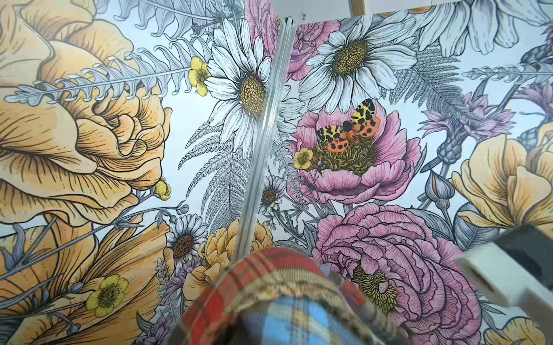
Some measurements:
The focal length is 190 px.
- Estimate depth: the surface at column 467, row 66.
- roughly 0.407 m
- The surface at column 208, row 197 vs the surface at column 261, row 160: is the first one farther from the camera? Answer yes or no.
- no
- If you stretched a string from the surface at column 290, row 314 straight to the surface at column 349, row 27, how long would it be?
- roughly 0.653 m
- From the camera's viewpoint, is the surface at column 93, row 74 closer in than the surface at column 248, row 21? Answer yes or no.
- yes
